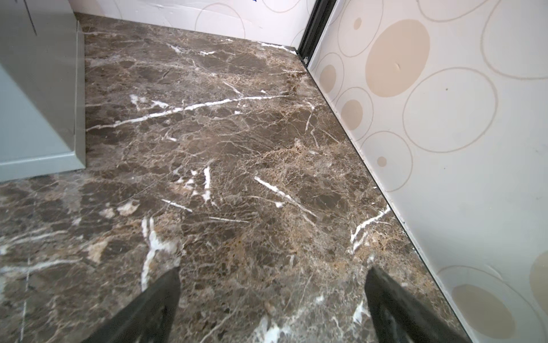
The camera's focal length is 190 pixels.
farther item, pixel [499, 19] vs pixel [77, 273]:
Pixel [499, 19]
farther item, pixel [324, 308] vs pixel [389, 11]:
Pixel [389, 11]
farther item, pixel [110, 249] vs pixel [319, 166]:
Pixel [319, 166]
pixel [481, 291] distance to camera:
0.248 meters
